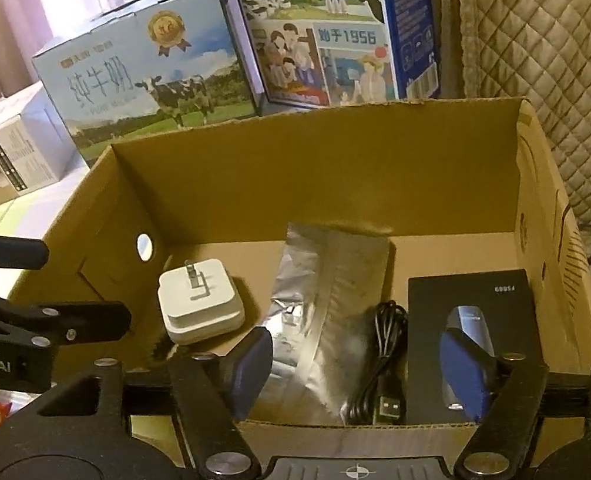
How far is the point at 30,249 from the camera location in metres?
0.236

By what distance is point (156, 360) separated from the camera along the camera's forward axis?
0.341 metres

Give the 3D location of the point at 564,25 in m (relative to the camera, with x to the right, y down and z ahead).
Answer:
(0.325, -0.270, 0.425)

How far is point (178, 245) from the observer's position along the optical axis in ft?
1.413

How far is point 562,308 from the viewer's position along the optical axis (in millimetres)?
175

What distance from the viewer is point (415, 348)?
0.243 m

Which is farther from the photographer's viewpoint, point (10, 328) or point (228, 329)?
point (228, 329)

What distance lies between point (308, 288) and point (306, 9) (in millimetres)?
326

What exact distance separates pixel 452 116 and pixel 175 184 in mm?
231

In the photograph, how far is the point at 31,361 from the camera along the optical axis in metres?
0.123

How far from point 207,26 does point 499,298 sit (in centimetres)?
42.2

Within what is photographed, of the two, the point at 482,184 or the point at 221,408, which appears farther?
the point at 482,184

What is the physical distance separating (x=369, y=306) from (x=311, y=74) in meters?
0.326

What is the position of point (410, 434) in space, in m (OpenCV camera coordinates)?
(0.036, 0.064, 0.130)

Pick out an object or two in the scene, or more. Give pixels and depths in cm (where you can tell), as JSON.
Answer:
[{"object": "black box", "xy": [476, 301], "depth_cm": 25.0}, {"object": "black cable", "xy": [383, 374]}, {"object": "silver bag", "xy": [324, 296], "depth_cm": 28.3}]

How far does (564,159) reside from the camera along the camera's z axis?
1.821 ft

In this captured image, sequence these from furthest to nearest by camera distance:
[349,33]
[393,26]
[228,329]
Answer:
[349,33]
[393,26]
[228,329]

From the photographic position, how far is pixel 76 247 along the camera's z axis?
310mm
